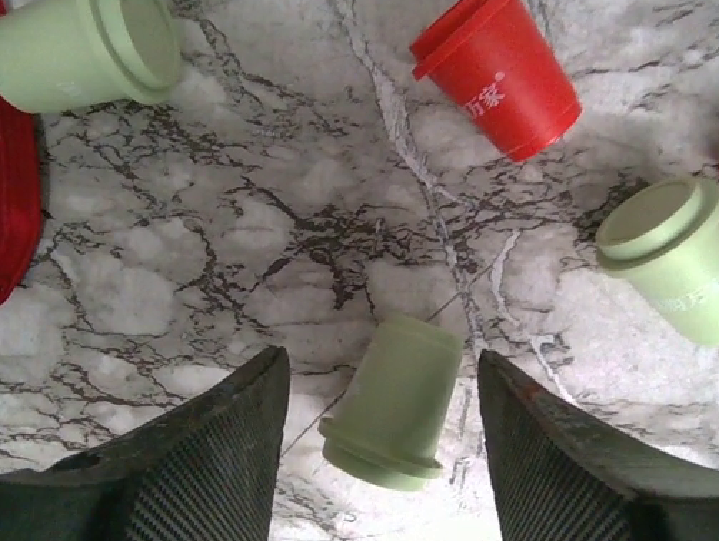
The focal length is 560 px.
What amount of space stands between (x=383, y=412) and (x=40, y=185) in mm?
124

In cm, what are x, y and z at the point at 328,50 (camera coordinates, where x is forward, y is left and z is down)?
(17.0, 0.9, -6.5)

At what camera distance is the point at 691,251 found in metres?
0.137

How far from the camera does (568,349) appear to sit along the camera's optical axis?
0.562 feet

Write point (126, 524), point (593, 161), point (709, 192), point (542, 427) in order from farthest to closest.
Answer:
point (593, 161) → point (709, 192) → point (542, 427) → point (126, 524)

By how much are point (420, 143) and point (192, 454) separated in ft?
0.386

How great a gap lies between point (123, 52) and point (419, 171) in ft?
0.279

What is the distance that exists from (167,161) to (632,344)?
154mm

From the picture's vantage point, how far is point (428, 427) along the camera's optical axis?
145 millimetres

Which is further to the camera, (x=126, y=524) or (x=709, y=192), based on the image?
(x=709, y=192)

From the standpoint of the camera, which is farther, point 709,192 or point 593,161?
point 593,161

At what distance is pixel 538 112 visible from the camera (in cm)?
14.5

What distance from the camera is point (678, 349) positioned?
170mm

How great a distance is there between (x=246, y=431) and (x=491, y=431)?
2.15 inches

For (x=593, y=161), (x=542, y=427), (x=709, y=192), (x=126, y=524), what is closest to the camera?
(x=126, y=524)

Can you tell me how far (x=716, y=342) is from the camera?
0.150 meters

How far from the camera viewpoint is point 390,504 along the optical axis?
17.6 cm

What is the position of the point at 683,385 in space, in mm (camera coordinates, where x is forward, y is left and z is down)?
(171, -103, 37)

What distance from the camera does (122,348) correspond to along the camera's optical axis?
0.176 metres

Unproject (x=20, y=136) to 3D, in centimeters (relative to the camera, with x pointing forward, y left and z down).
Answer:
(16.8, 9.8, -3.9)

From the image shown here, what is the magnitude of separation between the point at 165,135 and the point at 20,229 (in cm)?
5.1

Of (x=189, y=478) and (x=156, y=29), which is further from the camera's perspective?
(x=156, y=29)

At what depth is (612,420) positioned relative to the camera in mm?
172
